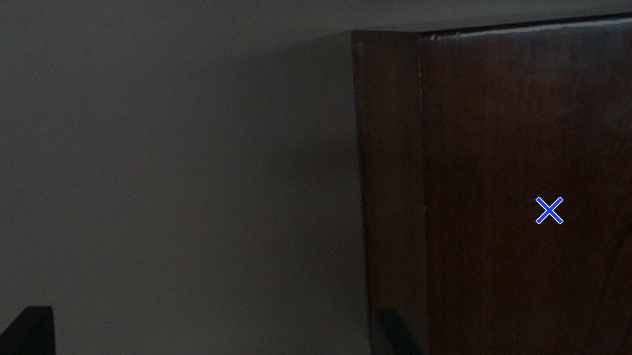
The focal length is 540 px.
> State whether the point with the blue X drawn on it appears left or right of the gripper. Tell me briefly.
Right, I think.
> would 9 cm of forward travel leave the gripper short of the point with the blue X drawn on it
yes
